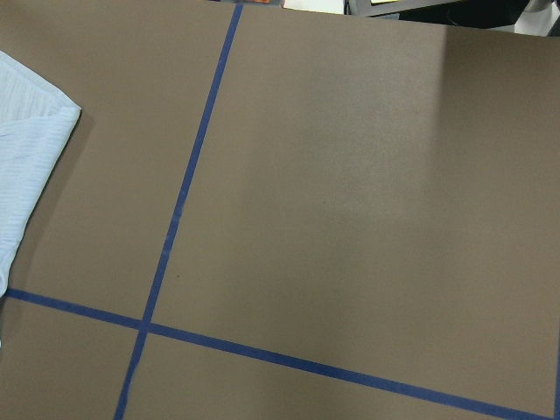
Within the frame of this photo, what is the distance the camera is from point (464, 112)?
17.34 inches

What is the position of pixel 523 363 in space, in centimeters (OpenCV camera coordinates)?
(22.5, 14.4, 37.3)

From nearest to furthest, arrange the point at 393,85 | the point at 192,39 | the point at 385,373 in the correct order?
the point at 385,373 < the point at 393,85 < the point at 192,39

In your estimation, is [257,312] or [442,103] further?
[442,103]

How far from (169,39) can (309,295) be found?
35.7 centimetres

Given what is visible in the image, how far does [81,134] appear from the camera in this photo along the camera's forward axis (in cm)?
48.7

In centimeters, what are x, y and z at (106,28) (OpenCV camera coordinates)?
(-22.6, -23.3, 52.2)

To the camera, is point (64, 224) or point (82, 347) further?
point (64, 224)

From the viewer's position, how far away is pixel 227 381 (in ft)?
1.302

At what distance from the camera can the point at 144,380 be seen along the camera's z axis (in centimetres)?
40.6

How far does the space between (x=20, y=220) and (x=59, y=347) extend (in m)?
0.149

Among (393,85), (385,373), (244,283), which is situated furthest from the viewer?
(393,85)

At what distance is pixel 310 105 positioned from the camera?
463 mm

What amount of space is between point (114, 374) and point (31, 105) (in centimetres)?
34.1

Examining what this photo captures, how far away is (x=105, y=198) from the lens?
0.462m

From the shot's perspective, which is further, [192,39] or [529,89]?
[192,39]

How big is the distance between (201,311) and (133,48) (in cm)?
33.8

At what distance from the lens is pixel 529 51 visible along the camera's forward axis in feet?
1.476

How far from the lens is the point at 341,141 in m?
0.448

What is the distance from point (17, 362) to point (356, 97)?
0.465 meters

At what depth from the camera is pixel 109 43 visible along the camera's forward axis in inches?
20.28

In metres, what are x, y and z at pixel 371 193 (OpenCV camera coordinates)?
(0.096, -0.016, 0.429)

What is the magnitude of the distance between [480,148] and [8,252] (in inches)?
20.71
